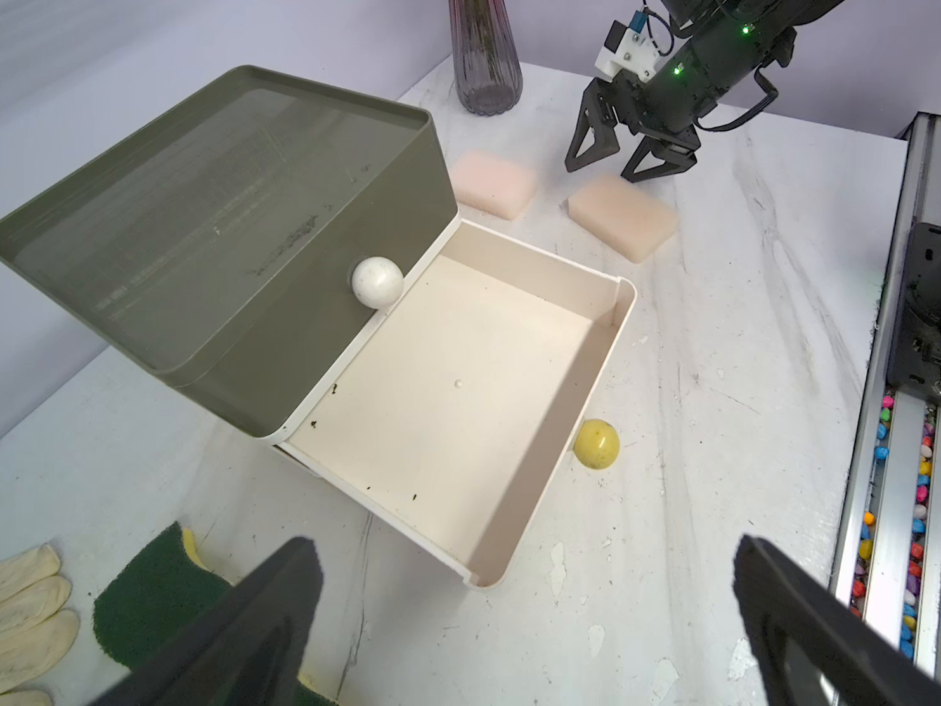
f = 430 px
Does pointing the jaws straight at the green sponge at (163, 588) require an upward or a downward shift in the gripper camera image?
down

How far apart sideways are the gripper tips and the white ball knob at (378, 284), and in what direction (millimetres)? Number only. Use signs: + is right.
-87

What distance along the pointing axis separates the jaws from the green sponge at (163, 588) (millimetres)? Number only.
137

Along the approach vector, what's the offset from the TCP to the white ball knob at (378, 284) (millimetres)? Number only.
166

how much left or right till im lined up with the green sponge at (163, 588)
Measure in millimetres. Number only. Positive means right.
-274

